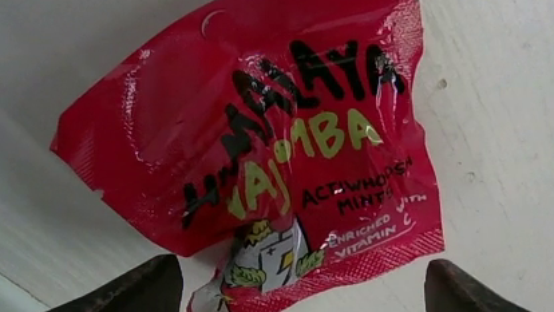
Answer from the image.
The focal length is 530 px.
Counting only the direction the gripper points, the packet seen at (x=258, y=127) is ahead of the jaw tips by 1.1 cm.
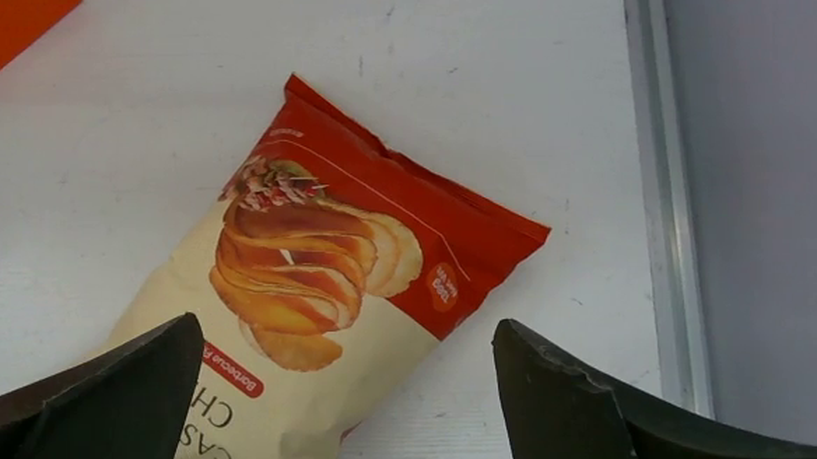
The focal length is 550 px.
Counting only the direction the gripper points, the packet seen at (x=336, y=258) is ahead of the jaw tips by 9.8 cm.
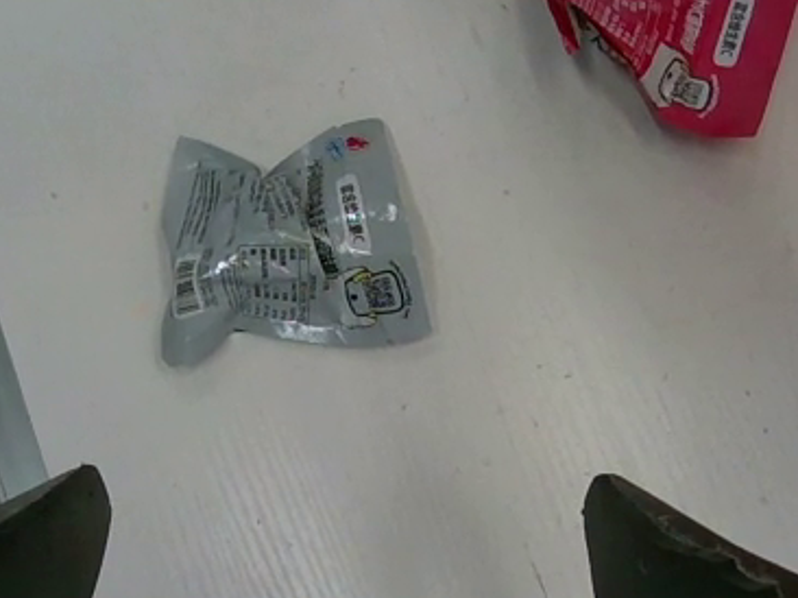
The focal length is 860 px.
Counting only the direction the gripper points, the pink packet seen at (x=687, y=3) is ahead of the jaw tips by 22.1 cm.
